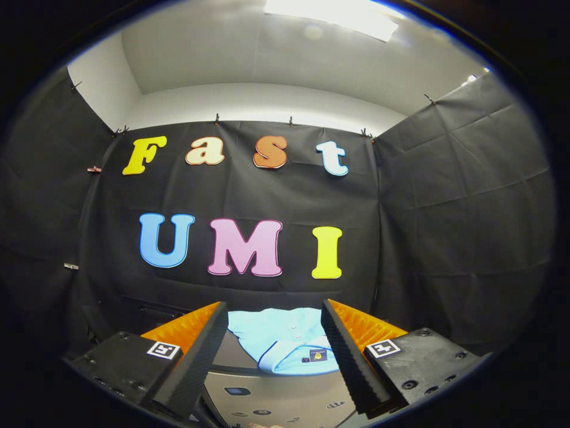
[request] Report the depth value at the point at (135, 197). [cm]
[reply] 87.1cm.
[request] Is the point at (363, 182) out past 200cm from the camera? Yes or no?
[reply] No.
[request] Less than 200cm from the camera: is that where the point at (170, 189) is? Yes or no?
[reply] Yes.
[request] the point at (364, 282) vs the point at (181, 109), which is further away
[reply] The point at (181, 109).
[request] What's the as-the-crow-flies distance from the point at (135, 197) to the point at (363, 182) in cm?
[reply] 135.1cm.
